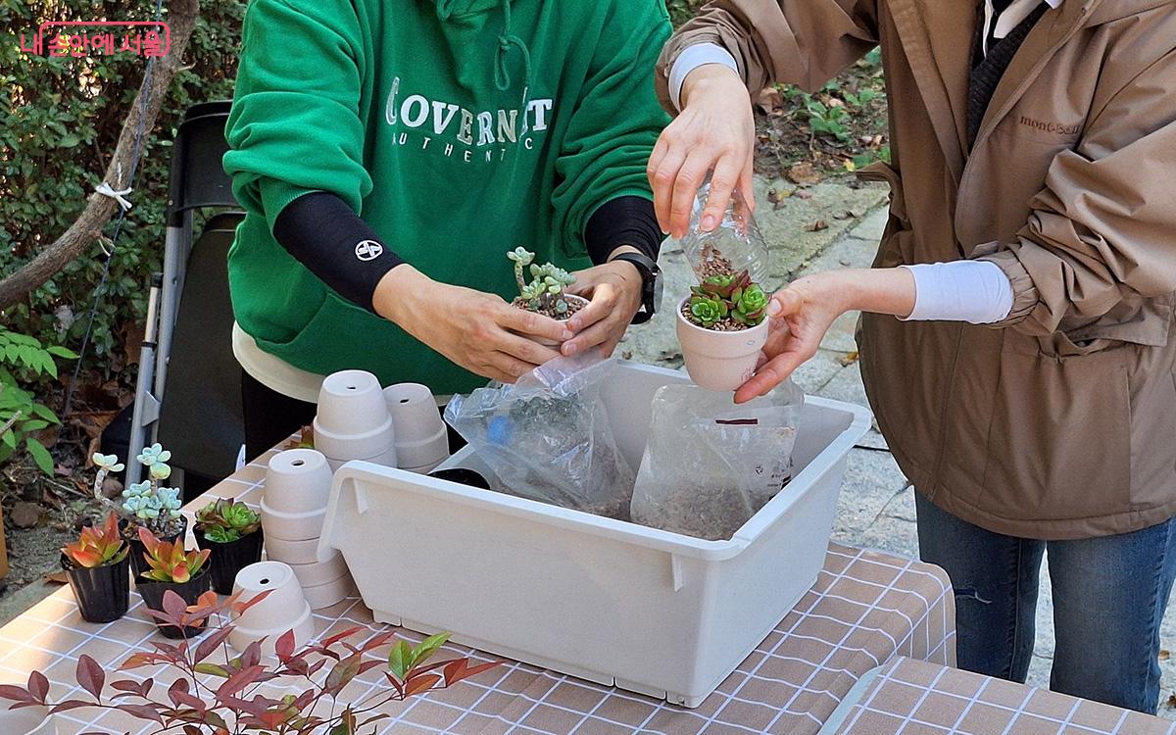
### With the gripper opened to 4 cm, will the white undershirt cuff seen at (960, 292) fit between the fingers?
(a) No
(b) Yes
a

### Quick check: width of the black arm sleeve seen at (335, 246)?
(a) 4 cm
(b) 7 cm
b

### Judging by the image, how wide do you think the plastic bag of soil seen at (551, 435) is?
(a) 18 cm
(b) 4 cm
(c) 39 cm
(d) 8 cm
a

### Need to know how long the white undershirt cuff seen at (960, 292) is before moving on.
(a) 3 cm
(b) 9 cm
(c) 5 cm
b

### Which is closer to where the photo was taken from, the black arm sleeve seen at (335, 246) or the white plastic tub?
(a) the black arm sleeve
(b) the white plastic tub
b

